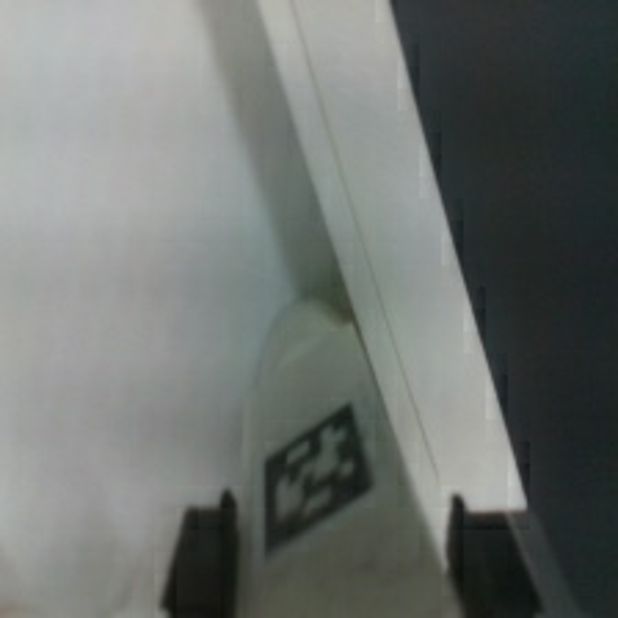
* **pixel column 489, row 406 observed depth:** 4.7 inches
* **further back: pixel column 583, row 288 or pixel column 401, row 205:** pixel column 583, row 288
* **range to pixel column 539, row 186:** 5.6 inches
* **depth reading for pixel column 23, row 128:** 5.1 inches
